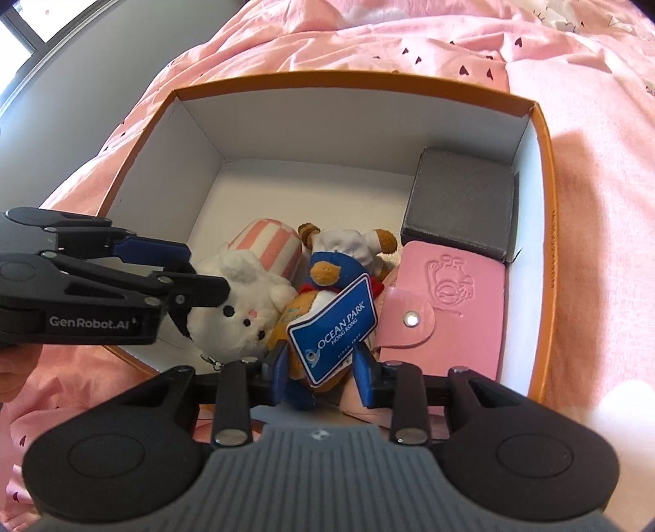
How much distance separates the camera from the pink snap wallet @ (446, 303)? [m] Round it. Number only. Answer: 0.17
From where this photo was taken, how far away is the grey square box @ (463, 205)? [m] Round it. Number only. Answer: 0.18
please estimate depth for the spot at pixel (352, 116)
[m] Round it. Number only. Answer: 0.21
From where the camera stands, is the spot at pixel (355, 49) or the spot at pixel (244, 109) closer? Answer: spot at pixel (244, 109)
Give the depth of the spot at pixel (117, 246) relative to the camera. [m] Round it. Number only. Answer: 0.16
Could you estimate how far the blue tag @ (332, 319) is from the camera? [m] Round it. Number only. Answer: 0.16
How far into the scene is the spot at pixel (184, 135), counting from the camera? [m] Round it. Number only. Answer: 0.25
